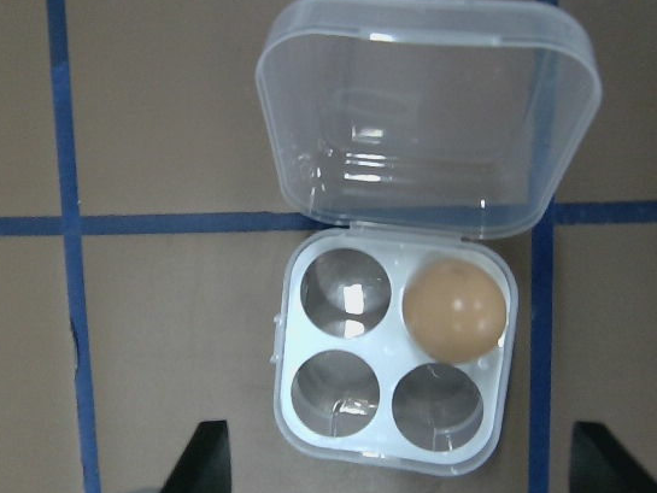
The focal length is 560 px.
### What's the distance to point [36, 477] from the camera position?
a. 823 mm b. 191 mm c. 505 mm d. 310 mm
d

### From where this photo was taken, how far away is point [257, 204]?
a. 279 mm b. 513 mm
a

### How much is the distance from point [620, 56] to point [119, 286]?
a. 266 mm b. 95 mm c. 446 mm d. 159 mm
a

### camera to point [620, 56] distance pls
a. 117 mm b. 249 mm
b

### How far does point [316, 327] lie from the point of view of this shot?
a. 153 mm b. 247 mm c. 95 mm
b

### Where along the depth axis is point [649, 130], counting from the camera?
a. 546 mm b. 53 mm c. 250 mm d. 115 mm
c

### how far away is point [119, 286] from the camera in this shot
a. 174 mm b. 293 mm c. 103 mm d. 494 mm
b

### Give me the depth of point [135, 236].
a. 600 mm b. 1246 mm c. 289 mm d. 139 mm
c

